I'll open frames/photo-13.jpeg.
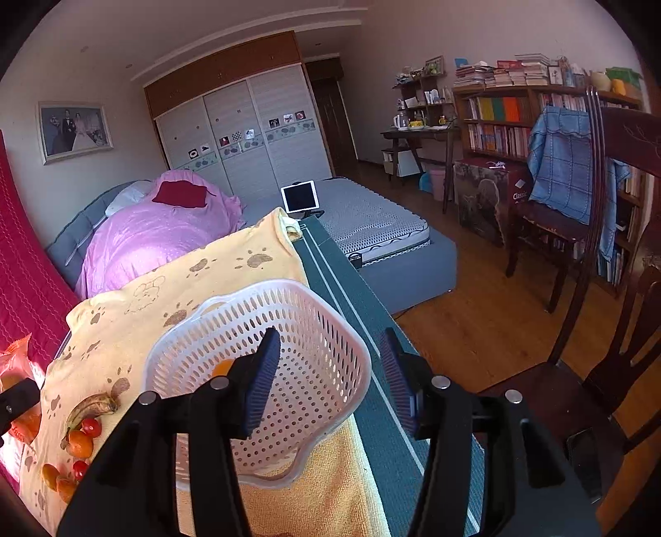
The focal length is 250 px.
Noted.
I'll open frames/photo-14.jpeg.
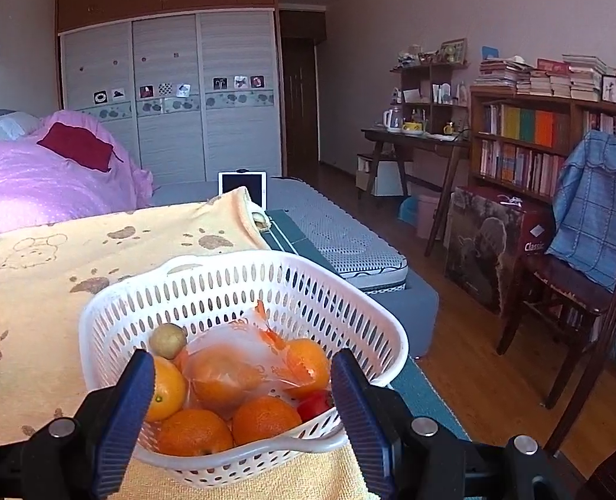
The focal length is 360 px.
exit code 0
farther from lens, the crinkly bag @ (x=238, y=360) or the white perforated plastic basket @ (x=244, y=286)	white perforated plastic basket
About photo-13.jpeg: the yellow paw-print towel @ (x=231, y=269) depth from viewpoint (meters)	0.41
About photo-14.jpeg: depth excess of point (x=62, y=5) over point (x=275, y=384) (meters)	2.39
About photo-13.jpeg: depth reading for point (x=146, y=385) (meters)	0.15
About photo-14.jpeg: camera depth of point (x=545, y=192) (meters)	1.64
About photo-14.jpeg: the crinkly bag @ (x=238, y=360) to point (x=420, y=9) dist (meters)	3.43
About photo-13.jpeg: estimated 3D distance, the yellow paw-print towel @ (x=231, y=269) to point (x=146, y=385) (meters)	0.27
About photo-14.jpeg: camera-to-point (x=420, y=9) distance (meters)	2.61
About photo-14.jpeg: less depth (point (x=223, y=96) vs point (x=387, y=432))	point (x=387, y=432)
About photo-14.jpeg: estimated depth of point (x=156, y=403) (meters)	0.17
